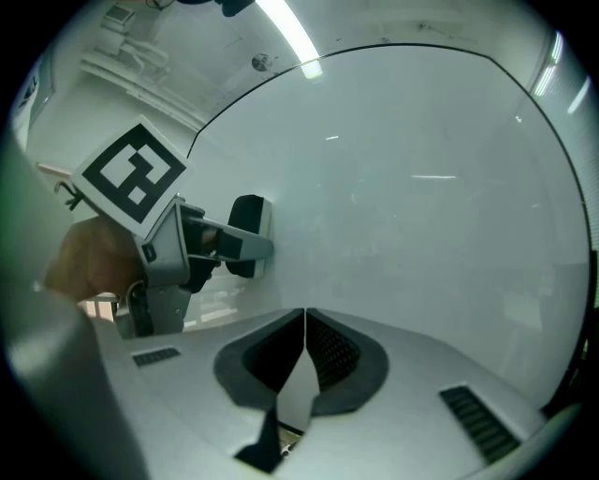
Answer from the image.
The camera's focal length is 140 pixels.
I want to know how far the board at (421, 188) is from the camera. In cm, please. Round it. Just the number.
12
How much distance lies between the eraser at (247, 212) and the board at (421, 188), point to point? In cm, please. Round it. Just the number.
21
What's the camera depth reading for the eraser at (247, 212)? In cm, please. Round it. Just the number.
18
